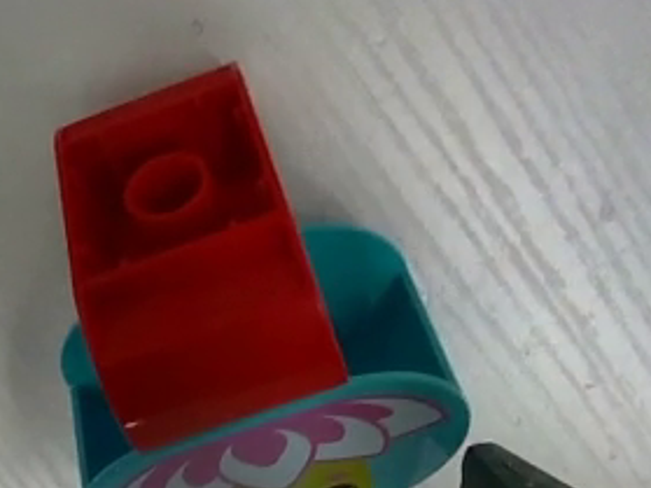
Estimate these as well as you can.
Pixel x=645, y=472 appears at a camera distance of 183 millimeters.
The range from the camera to pixel x=68, y=176 is 138 millimeters.
Pixel x=367, y=190 sits 171 millimeters from the camera.
The distance from pixel x=24, y=426 to pixel x=367, y=190 is 79 millimeters.
The range from the camera to pixel x=509, y=150 is 172 millimeters.
Pixel x=439, y=101 lies at roughly 170 millimeters from the camera.
The camera sees pixel x=24, y=426 at a depth of 172 millimeters.
